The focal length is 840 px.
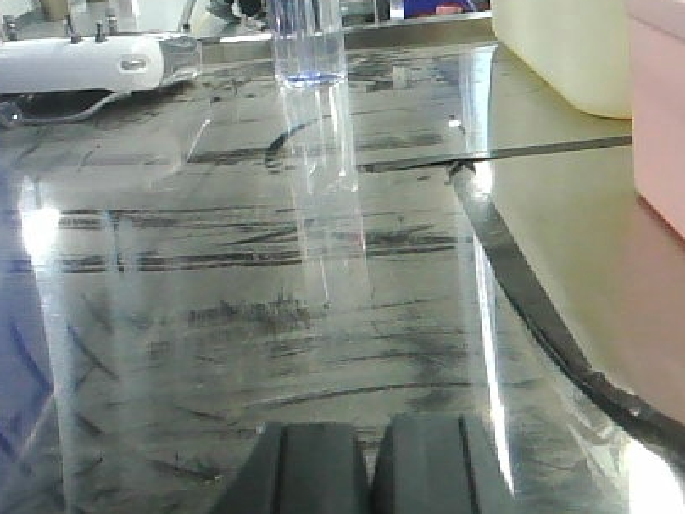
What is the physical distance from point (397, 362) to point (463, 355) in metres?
0.023

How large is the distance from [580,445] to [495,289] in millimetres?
105

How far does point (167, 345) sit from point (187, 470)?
8.1 centimetres

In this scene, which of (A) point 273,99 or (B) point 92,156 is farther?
(A) point 273,99

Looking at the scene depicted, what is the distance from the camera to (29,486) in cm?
24.3

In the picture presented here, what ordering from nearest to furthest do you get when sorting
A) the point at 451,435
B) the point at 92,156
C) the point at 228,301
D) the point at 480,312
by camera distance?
the point at 451,435, the point at 480,312, the point at 228,301, the point at 92,156

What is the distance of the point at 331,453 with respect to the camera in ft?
0.320

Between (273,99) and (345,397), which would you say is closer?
(345,397)

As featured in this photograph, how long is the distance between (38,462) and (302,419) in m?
0.079

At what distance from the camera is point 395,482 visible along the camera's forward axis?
0.091 metres

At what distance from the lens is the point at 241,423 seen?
0.263 meters

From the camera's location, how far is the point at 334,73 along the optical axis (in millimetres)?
718

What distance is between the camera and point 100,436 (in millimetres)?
264

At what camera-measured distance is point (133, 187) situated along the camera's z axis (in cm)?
50.2

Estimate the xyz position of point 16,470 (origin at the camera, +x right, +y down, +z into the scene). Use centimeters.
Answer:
(-9.6, 6.3, 25.1)

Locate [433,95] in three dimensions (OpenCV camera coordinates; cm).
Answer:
(7.0, -12.4, 64.4)

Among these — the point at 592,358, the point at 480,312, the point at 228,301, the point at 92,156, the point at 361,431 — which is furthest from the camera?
the point at 92,156

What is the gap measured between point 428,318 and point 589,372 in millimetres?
68

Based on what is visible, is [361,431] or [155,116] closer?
[361,431]

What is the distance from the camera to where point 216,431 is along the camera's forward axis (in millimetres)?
260

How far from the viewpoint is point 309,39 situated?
0.704 m

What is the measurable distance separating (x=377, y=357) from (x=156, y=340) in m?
0.087

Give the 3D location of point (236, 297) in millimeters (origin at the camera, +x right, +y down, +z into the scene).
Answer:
(-44, 17, 350)
